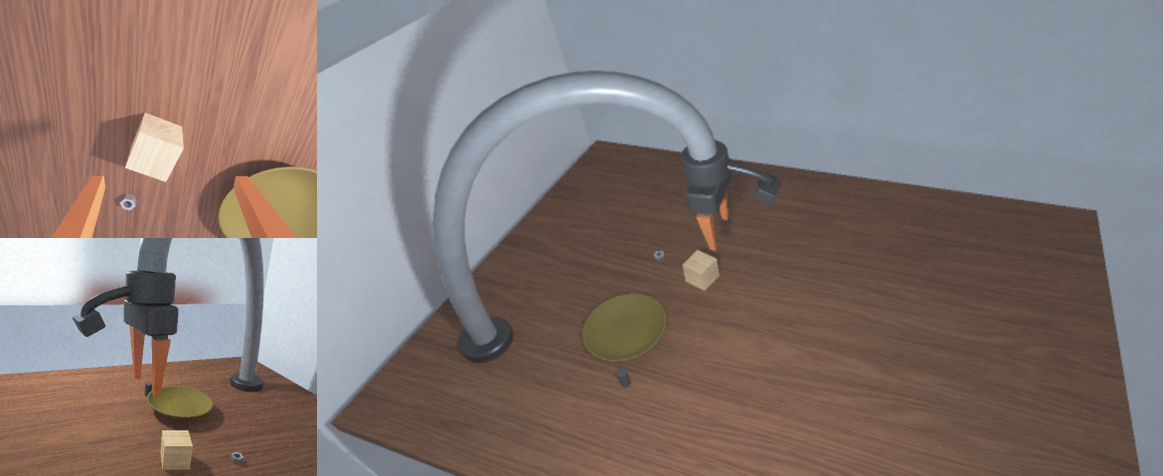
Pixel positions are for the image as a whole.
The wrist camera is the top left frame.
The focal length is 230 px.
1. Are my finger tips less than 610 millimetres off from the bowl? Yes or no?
yes
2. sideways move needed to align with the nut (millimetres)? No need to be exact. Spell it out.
left fifty millimetres
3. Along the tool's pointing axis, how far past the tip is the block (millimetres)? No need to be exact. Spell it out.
ninety-eight millimetres
